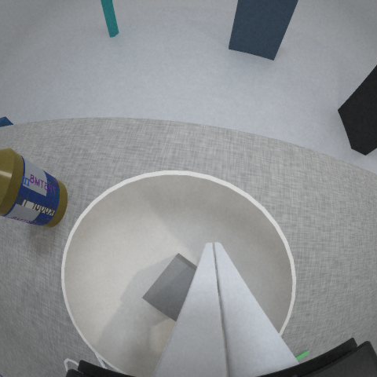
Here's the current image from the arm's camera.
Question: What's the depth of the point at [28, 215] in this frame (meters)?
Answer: Close to 0.105 meters.

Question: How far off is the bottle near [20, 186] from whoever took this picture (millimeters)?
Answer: It's roughly 91 millimeters from the lens.

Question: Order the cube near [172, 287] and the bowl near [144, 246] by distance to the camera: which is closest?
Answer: The cube, by the look of it.

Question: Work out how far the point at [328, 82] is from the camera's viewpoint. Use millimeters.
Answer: 1367 millimeters, roughly.

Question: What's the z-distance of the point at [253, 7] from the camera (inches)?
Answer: The camera is 34.1 inches from the point at [253, 7].

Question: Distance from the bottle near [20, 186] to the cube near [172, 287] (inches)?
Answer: My estimate is 5.5 inches.

